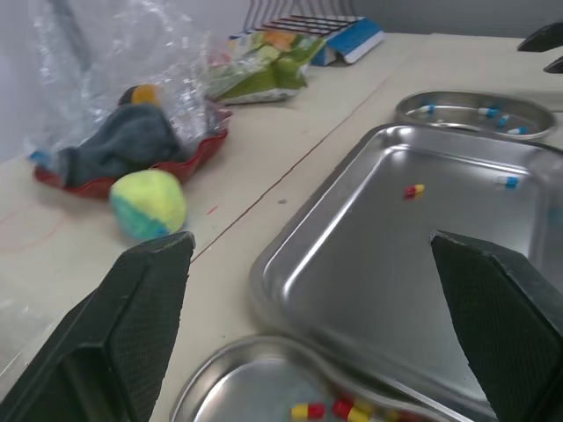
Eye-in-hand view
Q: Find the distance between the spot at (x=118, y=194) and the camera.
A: approx. 0.300 meters
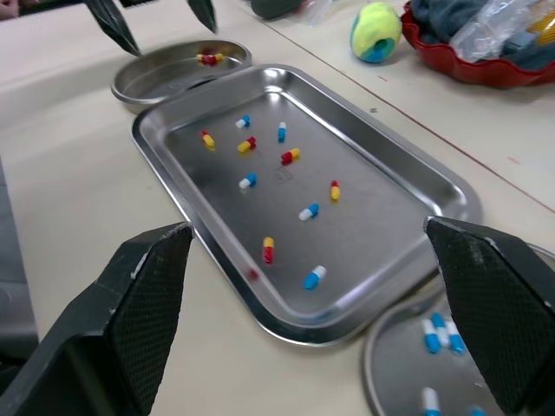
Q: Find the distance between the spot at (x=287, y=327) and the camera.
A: approx. 0.211 meters
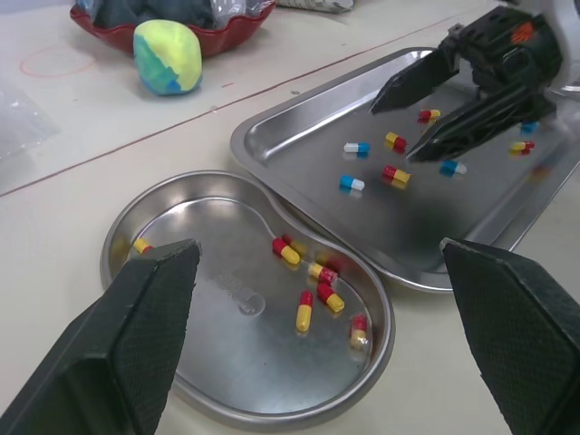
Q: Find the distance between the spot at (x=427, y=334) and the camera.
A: approx. 0.188 meters
